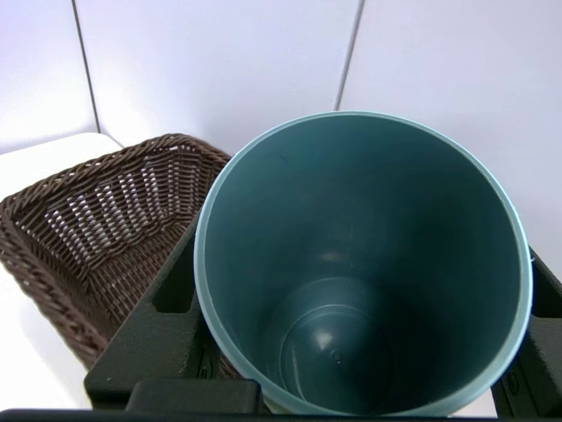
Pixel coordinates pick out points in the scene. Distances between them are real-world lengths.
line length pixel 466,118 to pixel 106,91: 47.9 cm
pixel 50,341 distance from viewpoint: 33.5 cm
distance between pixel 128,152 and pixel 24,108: 24.1 cm
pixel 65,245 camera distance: 34.9 cm
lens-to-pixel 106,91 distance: 53.1 cm
